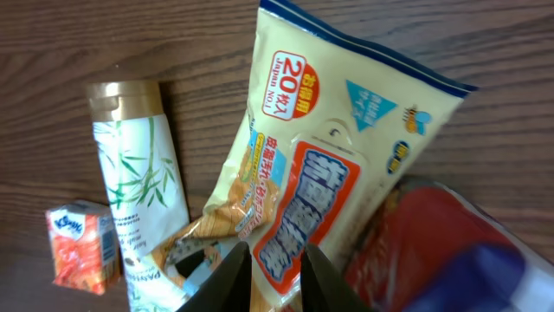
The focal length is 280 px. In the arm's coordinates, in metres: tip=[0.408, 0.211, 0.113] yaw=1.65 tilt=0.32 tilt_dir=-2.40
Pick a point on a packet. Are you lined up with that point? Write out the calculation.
Packet: at (81, 230)
Going straight down, the gripper lands at: (300, 191)
Gap right in the image ≈ -0.184 m
Gap up in the image ≈ -0.054 m
Image right, in the arm's axes = (cos(yaw), sin(yaw)) = (cos(1.65), sin(1.65)) = (-0.079, 0.997)
Image up, in the arm's axes = (-sin(yaw), cos(yaw)) = (-0.997, -0.079)
Move = gap right × image right + gap up × image up = -0.184 × (-0.079, 0.997) + (-0.054) × (-0.997, -0.079) = (0.068, -0.179) m
Goal = tip + move = (0.408, 0.211) + (0.068, -0.179) = (0.476, 0.032) m
Distance to move = √(0.068² + (-0.179)²) = 0.191 m
Lined up (within 0.02 m)? 0.191 ≥ 0.02, so no
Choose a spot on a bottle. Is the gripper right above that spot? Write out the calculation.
Bottle: at (137, 157)
Going straight down, the gripper lands at: (300, 191)
Gap right in the image ≈ -0.114 m
Gap up in the image ≈ 0.014 m
Image right, in the arm's axes = (cos(yaw), sin(yaw)) = (cos(1.65), sin(1.65)) = (-0.079, 0.997)
Image up, in the arm's axes = (-sin(yaw), cos(yaw)) = (-0.997, -0.079)
Move = gap right × image right + gap up × image up = -0.114 × (-0.079, 0.997) + 0.014 × (-0.997, -0.079) = (-0.005, -0.115) m
Goal = tip + move = (0.408, 0.211) + (-0.005, -0.115) = (0.403, 0.096) m
Distance to move = √((-0.005)² + (-0.115)²) = 0.115 m
Lined up (within 0.02 m)? 0.115 ≥ 0.02, so no
